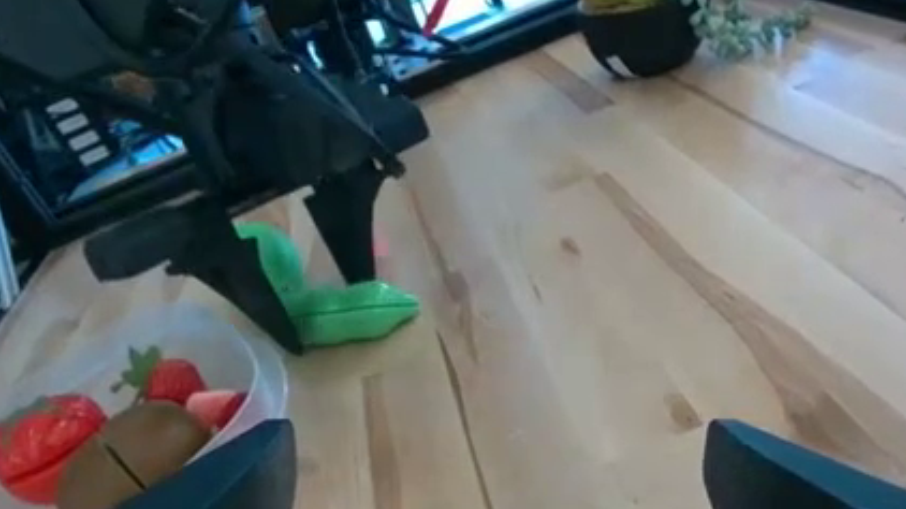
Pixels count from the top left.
The remaining forward travel before the fingers are even with the strawberry at (168, 379) is 23 centimetres.
The side of the gripper that the strawberry at (168, 379) is on is the left.
